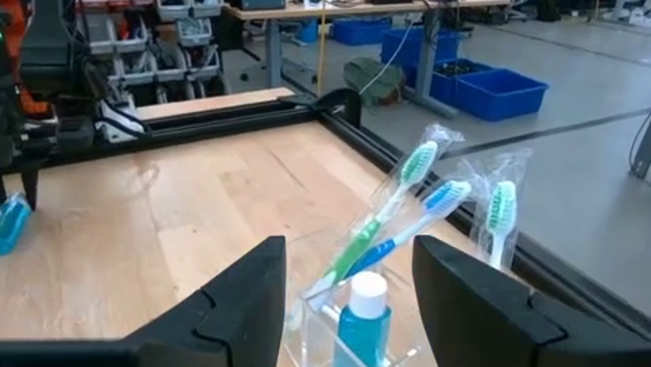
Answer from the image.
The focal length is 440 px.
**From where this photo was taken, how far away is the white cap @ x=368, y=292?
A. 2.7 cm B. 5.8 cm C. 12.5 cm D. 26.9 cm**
D. 26.9 cm

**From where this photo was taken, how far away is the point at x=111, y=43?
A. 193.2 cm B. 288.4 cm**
A. 193.2 cm

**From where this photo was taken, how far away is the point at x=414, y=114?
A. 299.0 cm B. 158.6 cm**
A. 299.0 cm

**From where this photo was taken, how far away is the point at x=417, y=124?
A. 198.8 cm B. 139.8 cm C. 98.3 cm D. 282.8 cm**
D. 282.8 cm

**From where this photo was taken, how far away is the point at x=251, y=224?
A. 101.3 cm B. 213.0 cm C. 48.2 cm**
C. 48.2 cm

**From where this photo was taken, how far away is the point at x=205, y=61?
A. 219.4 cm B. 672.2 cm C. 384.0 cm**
A. 219.4 cm

